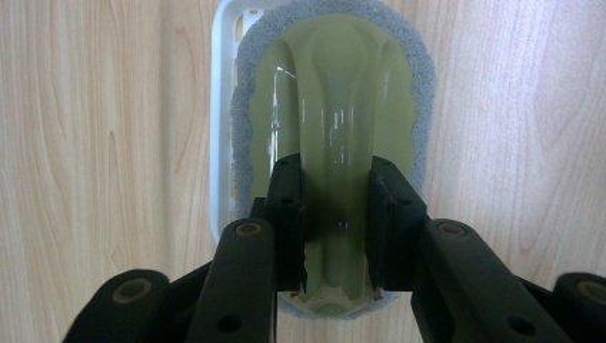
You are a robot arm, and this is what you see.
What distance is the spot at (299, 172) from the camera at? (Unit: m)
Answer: That's 0.094 meters.
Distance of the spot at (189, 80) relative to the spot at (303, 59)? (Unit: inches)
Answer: I get 5.6 inches.
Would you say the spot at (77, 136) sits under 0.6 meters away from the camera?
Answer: Yes.
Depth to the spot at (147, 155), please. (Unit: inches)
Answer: About 9.0 inches from the camera.
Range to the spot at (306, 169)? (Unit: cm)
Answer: That's 9.4 centimeters.
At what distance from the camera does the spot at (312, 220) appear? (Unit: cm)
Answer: Somewhere near 9.5 centimeters.
